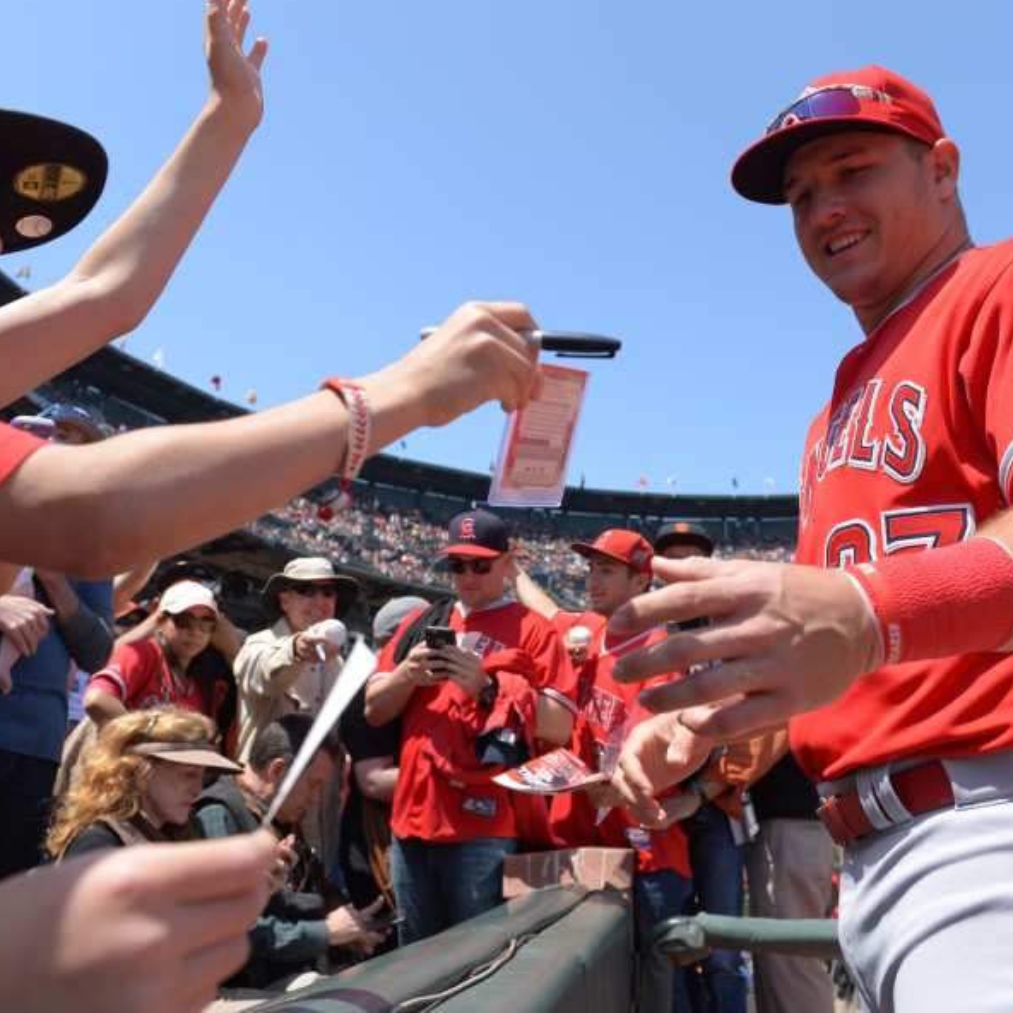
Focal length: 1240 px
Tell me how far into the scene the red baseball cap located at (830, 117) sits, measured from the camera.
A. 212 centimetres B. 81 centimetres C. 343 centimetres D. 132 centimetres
D
